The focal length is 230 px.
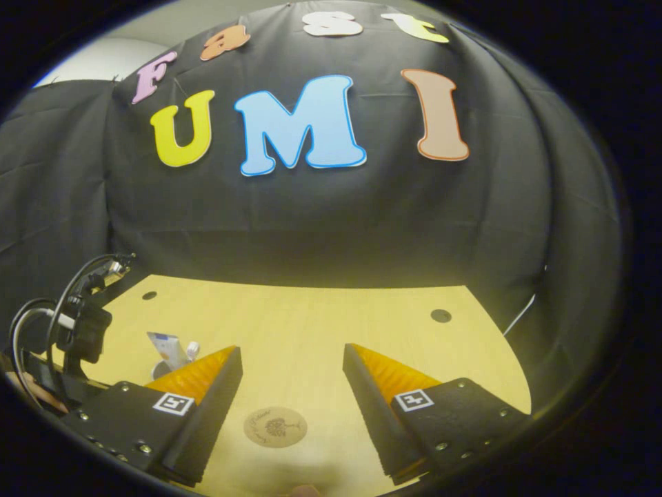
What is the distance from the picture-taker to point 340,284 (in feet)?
2.114

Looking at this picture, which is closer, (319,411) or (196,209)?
(319,411)

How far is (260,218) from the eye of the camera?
1.990 feet

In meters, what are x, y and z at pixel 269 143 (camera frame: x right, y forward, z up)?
(-0.152, 0.521, 0.325)

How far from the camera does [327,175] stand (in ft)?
1.732

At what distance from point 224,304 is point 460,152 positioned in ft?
2.504

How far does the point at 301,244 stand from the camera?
24.16 inches

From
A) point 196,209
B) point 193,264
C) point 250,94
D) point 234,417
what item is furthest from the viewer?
point 193,264

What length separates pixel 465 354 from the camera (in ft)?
1.128

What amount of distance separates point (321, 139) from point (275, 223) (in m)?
0.287

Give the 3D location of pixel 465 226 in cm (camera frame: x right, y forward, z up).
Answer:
(36.7, 51.5, 6.7)

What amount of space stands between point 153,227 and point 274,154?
22.97 inches

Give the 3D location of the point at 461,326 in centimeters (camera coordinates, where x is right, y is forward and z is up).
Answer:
(31.8, 42.7, -20.0)

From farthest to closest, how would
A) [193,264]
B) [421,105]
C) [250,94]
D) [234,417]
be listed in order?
1. [193,264]
2. [250,94]
3. [421,105]
4. [234,417]

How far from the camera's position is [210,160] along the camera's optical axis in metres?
0.562

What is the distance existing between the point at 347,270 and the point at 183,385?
0.564 m

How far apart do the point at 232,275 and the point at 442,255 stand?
66.0 centimetres

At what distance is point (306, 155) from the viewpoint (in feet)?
1.688

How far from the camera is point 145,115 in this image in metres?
0.483

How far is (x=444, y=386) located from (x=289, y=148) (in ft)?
1.947

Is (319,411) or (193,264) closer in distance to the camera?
(319,411)

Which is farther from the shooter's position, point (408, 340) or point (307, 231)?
point (307, 231)

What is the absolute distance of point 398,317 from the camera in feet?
1.604
